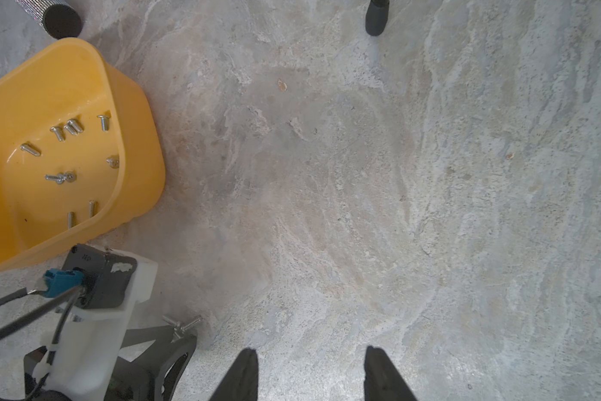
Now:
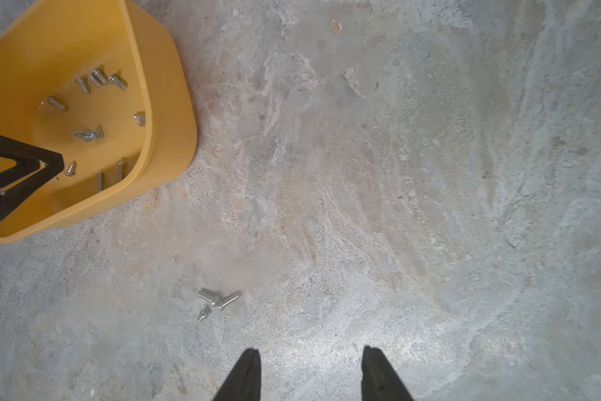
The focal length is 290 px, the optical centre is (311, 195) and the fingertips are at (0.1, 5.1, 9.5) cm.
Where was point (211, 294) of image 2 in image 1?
[176, 320]
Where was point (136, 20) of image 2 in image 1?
[113, 81]
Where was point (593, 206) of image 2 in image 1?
[479, 218]
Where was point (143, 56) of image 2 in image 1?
[118, 109]
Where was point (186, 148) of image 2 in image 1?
[155, 186]
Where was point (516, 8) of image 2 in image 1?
[412, 74]
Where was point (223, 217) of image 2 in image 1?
[189, 246]
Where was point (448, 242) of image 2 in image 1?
[378, 254]
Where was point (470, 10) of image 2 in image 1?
[380, 75]
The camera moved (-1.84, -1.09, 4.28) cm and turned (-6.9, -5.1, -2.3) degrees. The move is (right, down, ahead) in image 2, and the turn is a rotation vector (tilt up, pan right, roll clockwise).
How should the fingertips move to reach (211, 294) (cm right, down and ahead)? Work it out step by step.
In image 1: (176, 320)
Lens distortion: small, but non-square pixels can throw off triangulation
Estimated depth: about 27.7 cm
Right of the camera: about -9.5 cm
Down from the camera: about 8.8 cm
From the fingertips = (right, down, depth) - fingertips = (-9.5, 8.8, 27.7) - (0.1, 5.1, 9.5) = (-9.6, 3.7, 18.2) cm
Between the fingers? no
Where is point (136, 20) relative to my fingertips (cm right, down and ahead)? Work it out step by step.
In image 1: (113, 81)
Lens distortion: small, but non-square pixels can throw off triangulation
Estimated depth: about 21.5 cm
Right of the camera: about -13.0 cm
Down from the camera: about -12.1 cm
From the fingertips = (right, down, depth) - fingertips = (-13.0, -12.1, 21.5) - (0.1, 5.1, 9.5) = (-13.1, -17.2, 12.0) cm
Between the fingers? no
